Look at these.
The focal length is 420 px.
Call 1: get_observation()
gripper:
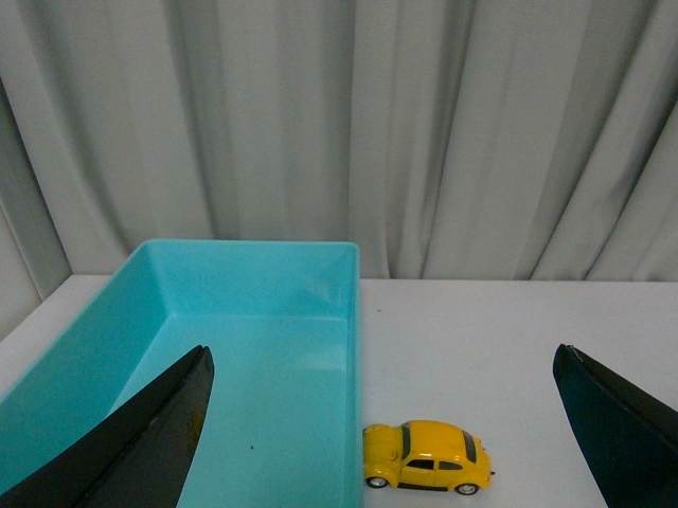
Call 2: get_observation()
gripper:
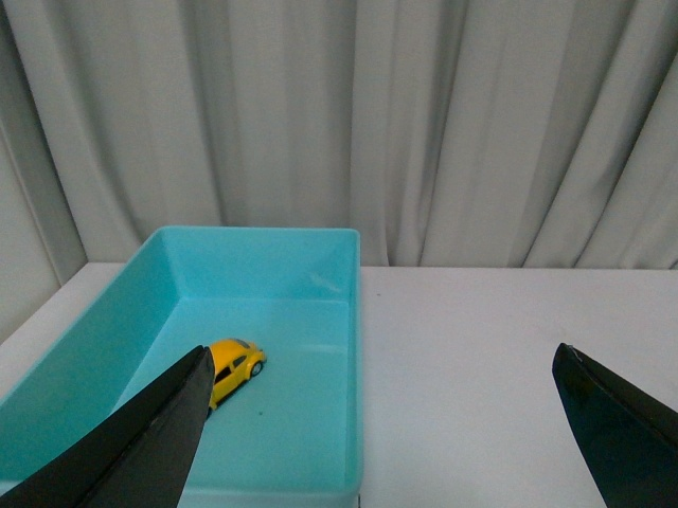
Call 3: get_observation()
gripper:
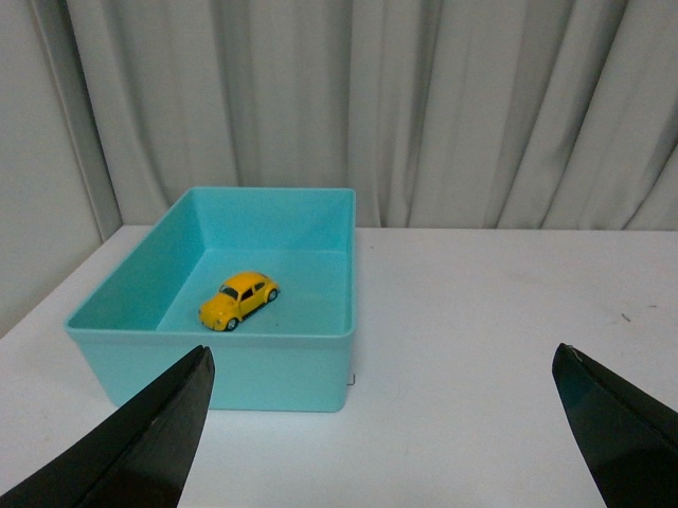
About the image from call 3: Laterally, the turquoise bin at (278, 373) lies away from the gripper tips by 5.9 centimetres to the left.
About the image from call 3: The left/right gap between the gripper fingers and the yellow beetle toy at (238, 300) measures 12.0 centimetres to the left.
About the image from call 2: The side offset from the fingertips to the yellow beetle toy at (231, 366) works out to 10.4 centimetres to the left.
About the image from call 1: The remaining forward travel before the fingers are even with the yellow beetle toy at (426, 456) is 12.0 centimetres.
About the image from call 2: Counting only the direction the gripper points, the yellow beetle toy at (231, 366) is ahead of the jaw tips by 20.1 centimetres.
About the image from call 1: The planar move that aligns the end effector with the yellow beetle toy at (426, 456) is 5.6 centimetres to the right and 21.3 centimetres down.
